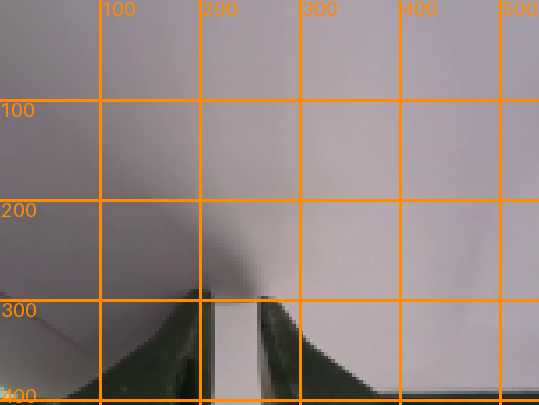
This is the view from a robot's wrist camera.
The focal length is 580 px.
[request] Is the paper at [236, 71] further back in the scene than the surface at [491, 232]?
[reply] Nope.
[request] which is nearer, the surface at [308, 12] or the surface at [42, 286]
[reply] The surface at [42, 286].
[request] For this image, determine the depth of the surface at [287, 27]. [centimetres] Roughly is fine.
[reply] Around 15cm.
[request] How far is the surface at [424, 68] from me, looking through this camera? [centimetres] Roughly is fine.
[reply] Around 19cm.
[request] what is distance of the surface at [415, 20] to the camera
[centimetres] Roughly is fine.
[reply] Around 18cm.
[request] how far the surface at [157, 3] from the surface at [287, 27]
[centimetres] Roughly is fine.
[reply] Around 4cm.
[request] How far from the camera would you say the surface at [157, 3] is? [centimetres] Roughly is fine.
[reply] Around 13cm.
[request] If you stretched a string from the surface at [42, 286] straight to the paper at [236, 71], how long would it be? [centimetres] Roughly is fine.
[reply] Around 7cm.
